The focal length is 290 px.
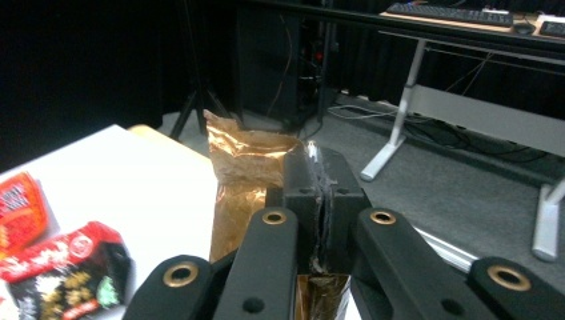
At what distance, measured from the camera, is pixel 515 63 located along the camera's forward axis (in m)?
1.39

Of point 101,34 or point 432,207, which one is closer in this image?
point 101,34

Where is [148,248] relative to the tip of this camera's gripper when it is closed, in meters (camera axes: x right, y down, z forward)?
(-0.199, 0.120, 0.299)

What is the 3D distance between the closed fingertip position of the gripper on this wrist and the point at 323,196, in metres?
0.03

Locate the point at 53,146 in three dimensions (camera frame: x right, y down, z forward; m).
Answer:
(-0.918, -0.054, 1.157)

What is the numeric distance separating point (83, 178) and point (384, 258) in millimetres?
606

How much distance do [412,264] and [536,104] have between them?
1876 millimetres

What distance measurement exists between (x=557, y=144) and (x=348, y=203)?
65.58 inches

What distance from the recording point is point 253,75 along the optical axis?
155.0 cm

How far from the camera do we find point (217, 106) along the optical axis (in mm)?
1641

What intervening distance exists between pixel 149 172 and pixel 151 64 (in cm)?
107.0

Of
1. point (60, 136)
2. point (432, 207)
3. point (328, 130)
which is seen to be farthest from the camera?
point (328, 130)

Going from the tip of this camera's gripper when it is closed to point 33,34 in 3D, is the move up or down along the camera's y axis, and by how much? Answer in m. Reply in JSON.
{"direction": "up", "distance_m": 0.443}

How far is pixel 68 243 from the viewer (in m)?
0.39

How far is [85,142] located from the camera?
61.8 cm

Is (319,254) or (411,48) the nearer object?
(319,254)

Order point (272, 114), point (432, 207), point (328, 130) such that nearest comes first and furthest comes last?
point (432, 207), point (272, 114), point (328, 130)

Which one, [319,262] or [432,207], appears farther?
[432,207]

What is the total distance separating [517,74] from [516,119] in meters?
0.28

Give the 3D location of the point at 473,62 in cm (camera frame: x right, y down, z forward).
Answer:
(98.6, -50.1, 147.7)

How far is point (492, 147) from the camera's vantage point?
1.73 meters

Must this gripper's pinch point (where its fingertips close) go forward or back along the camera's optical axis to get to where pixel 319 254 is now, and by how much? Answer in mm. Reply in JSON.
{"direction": "back", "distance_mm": 27}

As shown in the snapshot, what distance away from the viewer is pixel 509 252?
1175 mm

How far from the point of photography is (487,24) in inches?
38.44

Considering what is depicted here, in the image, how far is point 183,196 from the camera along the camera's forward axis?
19.46 inches

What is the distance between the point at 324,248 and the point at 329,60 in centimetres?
154.9

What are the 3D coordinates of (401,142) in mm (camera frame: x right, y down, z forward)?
(715, -105, 1726)
